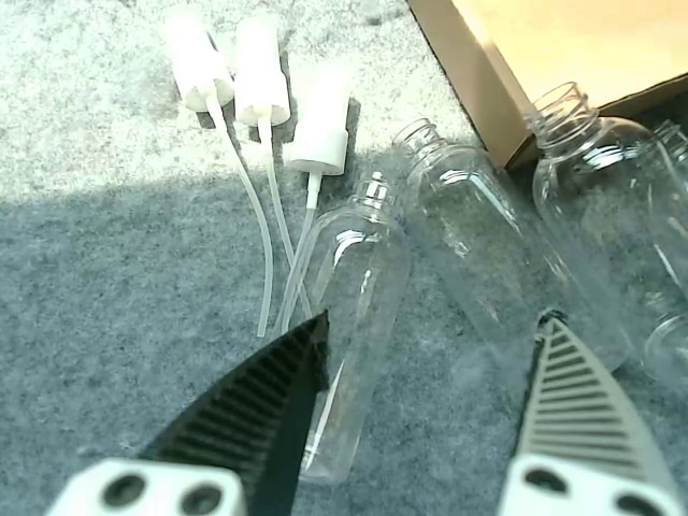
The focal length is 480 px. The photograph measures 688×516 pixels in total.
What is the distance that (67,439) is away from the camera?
0.201 m

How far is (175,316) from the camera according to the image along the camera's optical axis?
207mm

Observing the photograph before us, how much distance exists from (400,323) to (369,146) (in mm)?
78

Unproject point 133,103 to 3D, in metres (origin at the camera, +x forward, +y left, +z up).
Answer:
(0.222, 0.095, 0.070)

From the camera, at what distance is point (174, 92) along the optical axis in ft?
0.730

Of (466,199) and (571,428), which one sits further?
(466,199)

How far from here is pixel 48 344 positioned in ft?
0.681

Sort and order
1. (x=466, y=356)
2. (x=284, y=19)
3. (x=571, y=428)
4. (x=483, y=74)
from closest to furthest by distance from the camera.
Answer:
(x=571, y=428), (x=483, y=74), (x=466, y=356), (x=284, y=19)

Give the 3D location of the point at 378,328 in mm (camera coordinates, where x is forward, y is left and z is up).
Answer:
(202, -15, -30)

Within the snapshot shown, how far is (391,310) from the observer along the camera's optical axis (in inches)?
8.00

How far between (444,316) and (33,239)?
0.182 metres

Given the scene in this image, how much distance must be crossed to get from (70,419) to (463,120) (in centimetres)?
21.0

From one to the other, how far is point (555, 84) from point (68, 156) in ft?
0.718

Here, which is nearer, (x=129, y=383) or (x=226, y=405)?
(x=226, y=405)

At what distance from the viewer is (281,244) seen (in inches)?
8.24

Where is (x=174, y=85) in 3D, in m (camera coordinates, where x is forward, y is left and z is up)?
(0.223, 0.077, 0.079)

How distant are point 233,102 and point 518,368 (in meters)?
0.168

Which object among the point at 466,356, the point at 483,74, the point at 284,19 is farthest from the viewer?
the point at 284,19

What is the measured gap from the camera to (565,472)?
2.94 inches

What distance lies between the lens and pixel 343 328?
20.3 centimetres

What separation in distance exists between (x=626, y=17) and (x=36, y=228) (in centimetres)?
27.8

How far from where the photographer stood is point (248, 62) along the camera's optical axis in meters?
0.206
